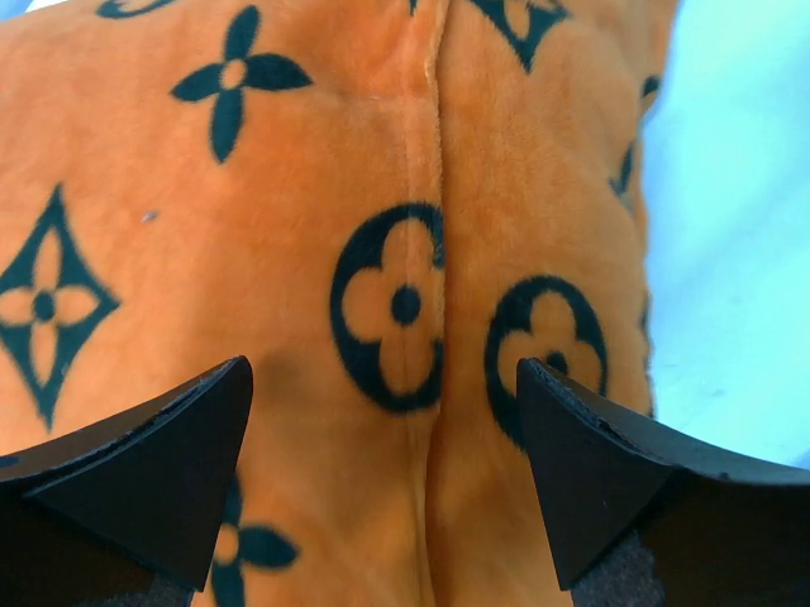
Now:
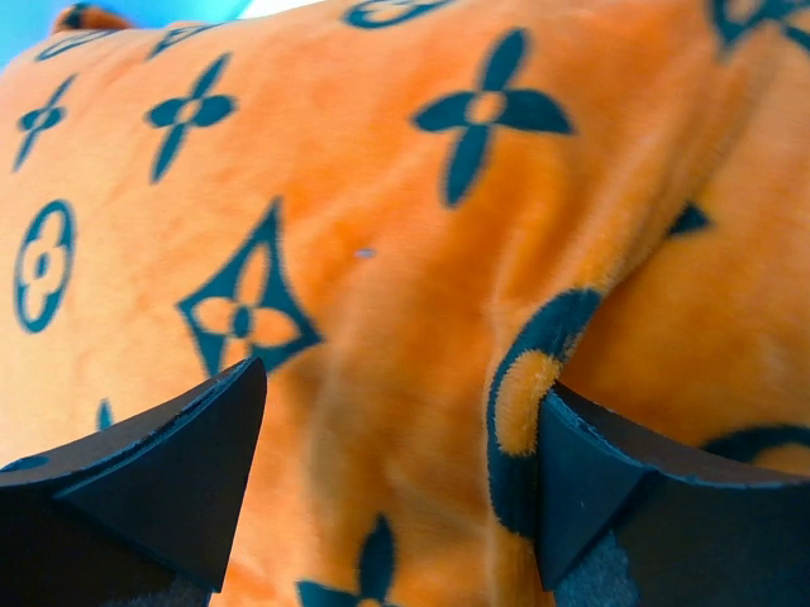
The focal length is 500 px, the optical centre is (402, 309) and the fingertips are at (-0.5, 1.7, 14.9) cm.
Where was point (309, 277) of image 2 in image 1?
[101, 250]
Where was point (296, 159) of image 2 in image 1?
[69, 146]
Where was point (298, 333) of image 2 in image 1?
[99, 302]
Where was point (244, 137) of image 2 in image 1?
[10, 132]
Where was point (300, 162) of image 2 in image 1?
[73, 147]
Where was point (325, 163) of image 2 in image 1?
[99, 144]
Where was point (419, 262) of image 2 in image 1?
[203, 214]
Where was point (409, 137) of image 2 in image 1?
[173, 109]
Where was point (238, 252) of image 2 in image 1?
[28, 242]
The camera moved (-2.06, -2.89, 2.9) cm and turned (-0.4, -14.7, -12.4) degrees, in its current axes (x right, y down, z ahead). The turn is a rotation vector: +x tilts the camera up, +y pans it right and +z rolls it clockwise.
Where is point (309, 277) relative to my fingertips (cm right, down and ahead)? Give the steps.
In image 1: (101, 250)
Lens distortion: small
Corrected for the turn = (101, 250) rotated by (0.4, 14.7, 12.4) degrees = (271, 209)
Parallax in y = 209 - 277 = -68 px
Pixels from centre = 209 - 309 = -100 px
Depth = (focal length * move down - pixels from centre * move ahead) / parallax = (500 * (-2.89) - (-100) * 2.9) / (-68) = (-1445 - (-290)) / (-68) = -1155 / (-68) = 17.0 cm
Right of the camera = (x - centre x) * depth / focal length = (309 - 402) * 17.0 / 500 = -3.2 cm
Down from the camera = (y - centre y) * depth / focal length = (277 - 309) * 17.0 / 500 = -1.1 cm
From the fingertips = (right, down, depth) - fingertips = (-3.2, -1.1, 17.0) - (-0.5, 1.7, 14.9) = (-2.7, -2.8, 2.1) cm
Between the fingers? no
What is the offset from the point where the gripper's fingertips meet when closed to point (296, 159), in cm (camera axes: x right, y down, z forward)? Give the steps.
In image 1: (69, 146)
Lens distortion: small
Corrected for the turn = (69, 146) rotated by (0.4, 14.7, 12.4) degrees = (265, 113)
Parallax in y = 113 - 159 = -46 px
Pixels from centre = 113 - 309 = -196 px
Depth = (focal length * move down - pixels from centre * move ahead) / parallax = (500 * (-2.89) - (-196) * 2.9) / (-46) = (-1445 - (-568.4)) / (-46) = -876.6 / (-46) = 19.1 cm
Right of the camera = (x - centre x) * depth / focal length = (296 - 402) * 19.1 / 500 = -4.0 cm
Down from the camera = (y - centre y) * depth / focal length = (159 - 309) * 19.1 / 500 = -5.7 cm
From the fingertips = (right, down, depth) - fingertips = (-4.0, -5.7, 19.1) - (-0.5, 1.7, 14.9) = (-3.5, -7.4, 4.2) cm
Between the fingers? no
